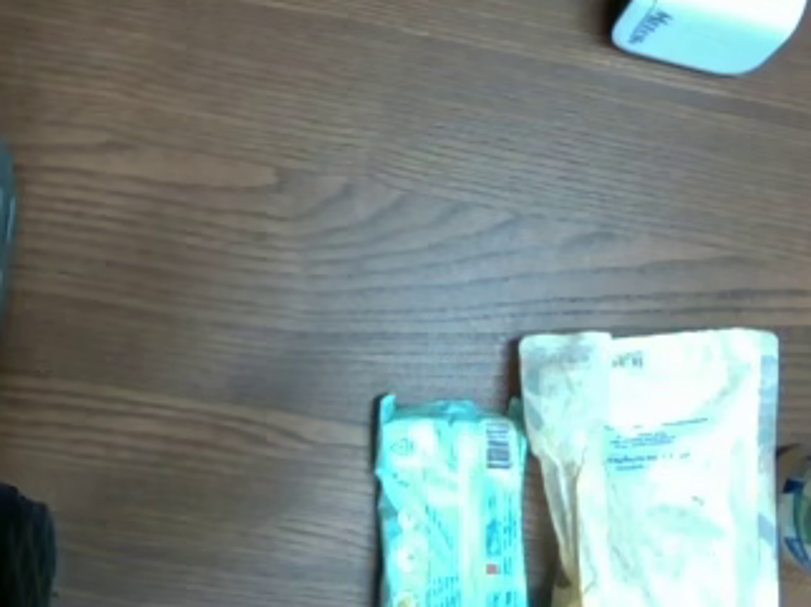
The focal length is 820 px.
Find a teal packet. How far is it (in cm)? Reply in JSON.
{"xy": [454, 447], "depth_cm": 40.3}
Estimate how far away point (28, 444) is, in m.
0.391
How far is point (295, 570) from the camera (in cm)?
40.3
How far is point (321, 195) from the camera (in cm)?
43.3
